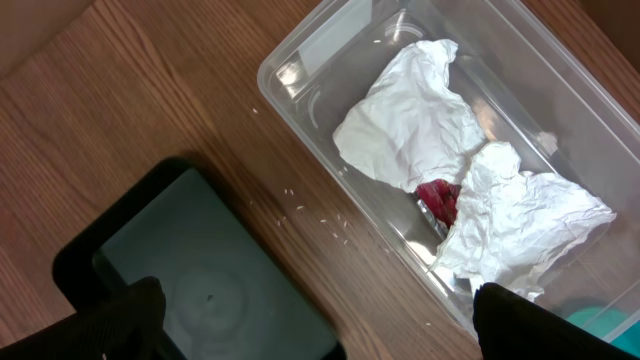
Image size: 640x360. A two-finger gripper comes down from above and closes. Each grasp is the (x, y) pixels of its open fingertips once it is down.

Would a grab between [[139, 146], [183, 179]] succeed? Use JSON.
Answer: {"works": false, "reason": "off_balance"}

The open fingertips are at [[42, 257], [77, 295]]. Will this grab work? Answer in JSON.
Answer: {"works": false, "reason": "slips"}

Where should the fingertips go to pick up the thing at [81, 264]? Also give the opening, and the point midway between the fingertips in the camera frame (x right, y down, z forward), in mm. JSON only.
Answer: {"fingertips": [[108, 205], [135, 226]], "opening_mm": 39, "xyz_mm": [-220, 38, 354]}

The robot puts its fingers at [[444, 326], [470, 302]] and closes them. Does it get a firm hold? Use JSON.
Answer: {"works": true}

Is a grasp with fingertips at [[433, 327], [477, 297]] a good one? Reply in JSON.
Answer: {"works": true}

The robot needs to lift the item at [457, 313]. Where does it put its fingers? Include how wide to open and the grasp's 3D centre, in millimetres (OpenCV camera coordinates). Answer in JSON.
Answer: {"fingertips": [[434, 331], [475, 293]], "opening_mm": 58, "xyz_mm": [138, 135, 333]}

